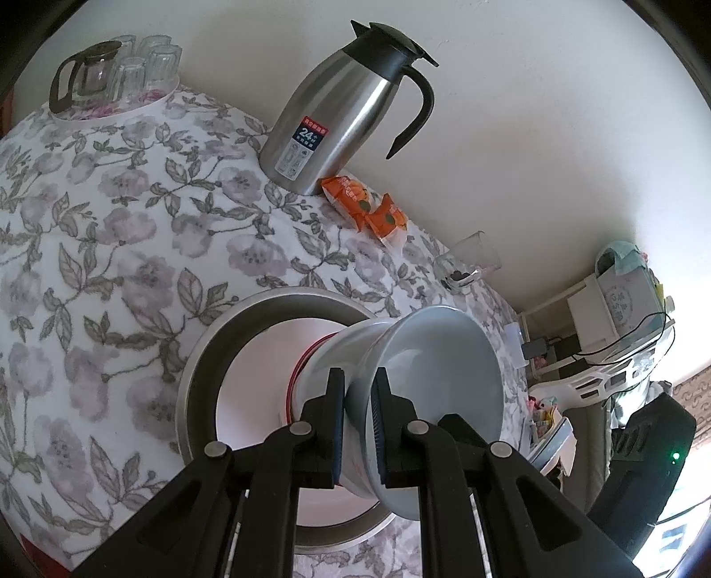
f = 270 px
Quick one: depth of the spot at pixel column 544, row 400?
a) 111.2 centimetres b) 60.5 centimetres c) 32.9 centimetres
b)
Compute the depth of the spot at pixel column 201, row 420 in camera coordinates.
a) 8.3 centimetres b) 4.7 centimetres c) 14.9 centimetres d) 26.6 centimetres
c)
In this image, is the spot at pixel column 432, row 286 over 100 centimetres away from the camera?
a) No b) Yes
a)
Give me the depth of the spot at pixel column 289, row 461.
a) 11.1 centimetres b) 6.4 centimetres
b)
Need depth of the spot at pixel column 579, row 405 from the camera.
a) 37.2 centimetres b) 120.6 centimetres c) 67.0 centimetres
c)
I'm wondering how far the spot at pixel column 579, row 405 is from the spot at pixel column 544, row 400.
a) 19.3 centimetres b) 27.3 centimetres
b)
